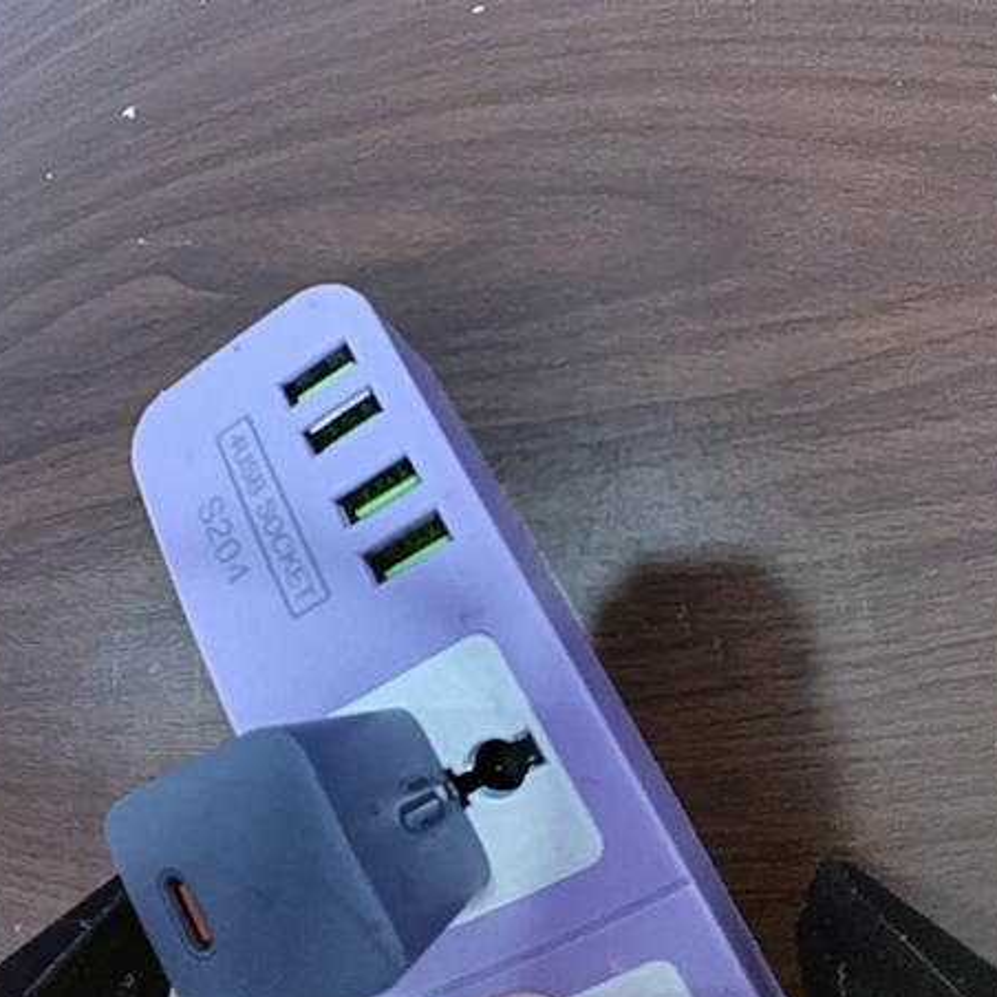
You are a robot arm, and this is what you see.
Hooking the grey plug and towing it leftward across the picture would take it which way, toward the centre or away from the centre?
A) away from the centre B) toward the centre
Answer: A) away from the centre
Does the left side of the frame lie nearer to the grey plug than the right side does?
A) yes B) no
Answer: A) yes
If pixel rows were numbered from the bottom of the photo upward, which of the grey plug or the purple power strip would sit on a higher-numbered row?
A) the purple power strip B) the grey plug
Answer: A) the purple power strip
